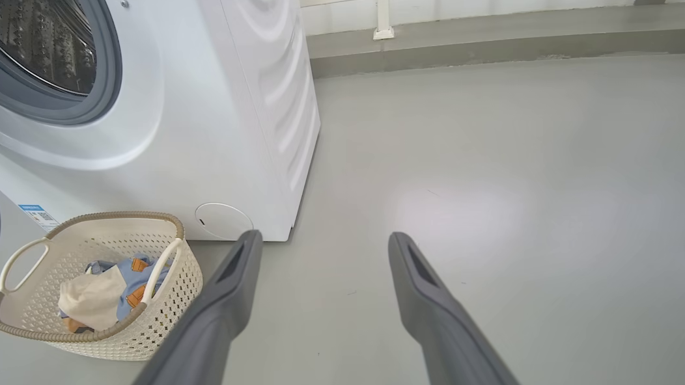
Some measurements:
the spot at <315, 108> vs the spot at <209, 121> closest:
The spot at <209, 121>.
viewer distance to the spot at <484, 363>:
6.4 centimetres.
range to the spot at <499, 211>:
62.2 centimetres.
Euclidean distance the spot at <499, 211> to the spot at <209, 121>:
52.2 centimetres.
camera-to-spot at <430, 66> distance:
109.2 centimetres.
